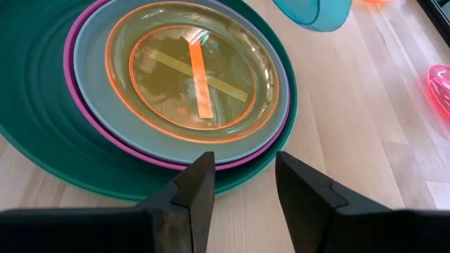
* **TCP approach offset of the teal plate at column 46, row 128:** 5 cm.
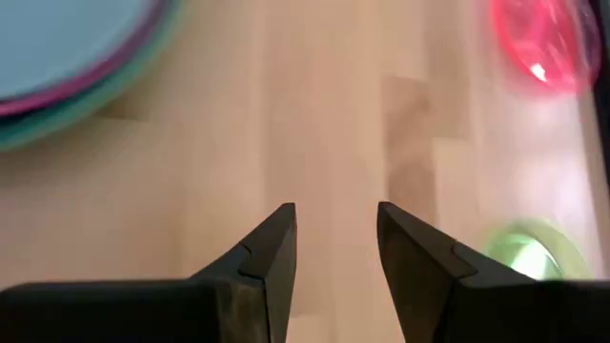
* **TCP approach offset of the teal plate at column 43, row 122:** 3 cm.
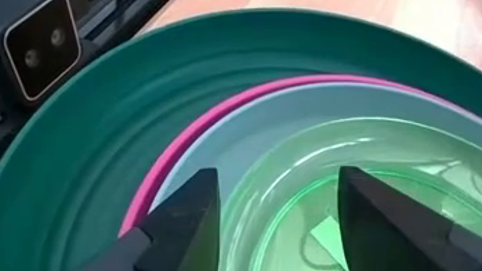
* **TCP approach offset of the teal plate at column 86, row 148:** 7 cm.
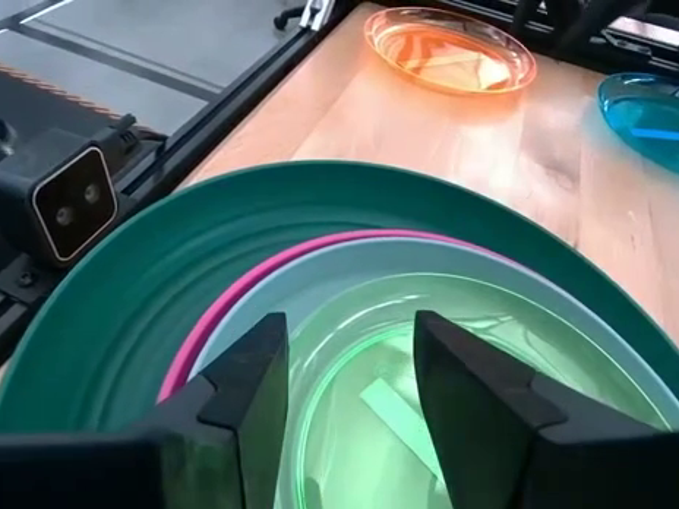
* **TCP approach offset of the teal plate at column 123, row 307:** 7 cm.
